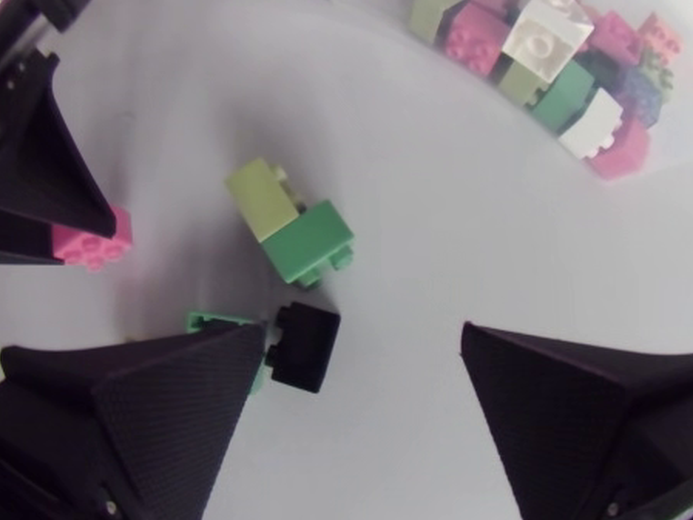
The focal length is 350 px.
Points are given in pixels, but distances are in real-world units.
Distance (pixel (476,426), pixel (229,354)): 12.8 cm
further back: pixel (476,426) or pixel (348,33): Pixel (348,33)
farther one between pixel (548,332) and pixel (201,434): Pixel (548,332)
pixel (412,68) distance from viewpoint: 18.0 cm
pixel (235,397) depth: 8.7 cm
